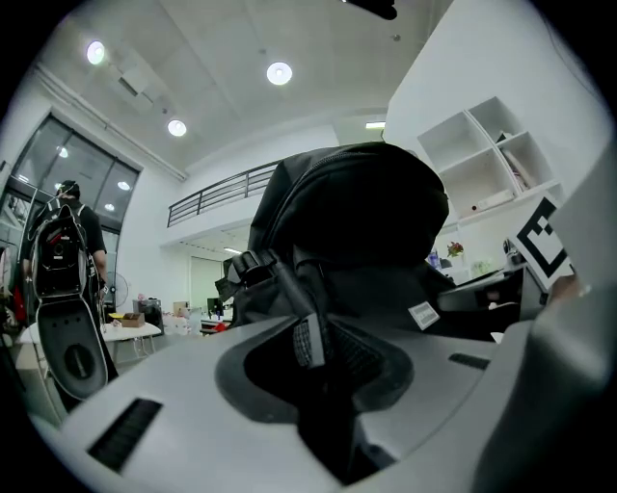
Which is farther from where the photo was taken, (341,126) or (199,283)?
(199,283)

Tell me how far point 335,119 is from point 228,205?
137.78 inches

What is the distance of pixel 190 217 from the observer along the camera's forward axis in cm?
312.0

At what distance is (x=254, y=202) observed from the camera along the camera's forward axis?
2.638m

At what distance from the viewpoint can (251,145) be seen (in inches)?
133.68

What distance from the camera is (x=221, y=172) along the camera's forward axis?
3.328 metres

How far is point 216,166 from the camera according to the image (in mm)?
3455

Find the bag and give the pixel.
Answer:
(357,221)

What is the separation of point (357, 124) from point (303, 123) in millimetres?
1522

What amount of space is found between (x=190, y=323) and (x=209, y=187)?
12.276ft

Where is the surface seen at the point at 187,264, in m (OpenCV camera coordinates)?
(-4.160, 0.597, 4.034)

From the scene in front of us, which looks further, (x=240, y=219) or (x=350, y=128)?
(x=350, y=128)

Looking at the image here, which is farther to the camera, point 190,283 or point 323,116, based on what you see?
point 190,283

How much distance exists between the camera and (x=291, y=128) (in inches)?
126.78

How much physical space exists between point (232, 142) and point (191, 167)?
1.661 meters

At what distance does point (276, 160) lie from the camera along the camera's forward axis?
3052mm

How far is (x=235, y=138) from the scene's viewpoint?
10.736ft

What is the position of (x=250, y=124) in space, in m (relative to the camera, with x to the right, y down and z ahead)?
(-1.646, -3.331, 3.094)
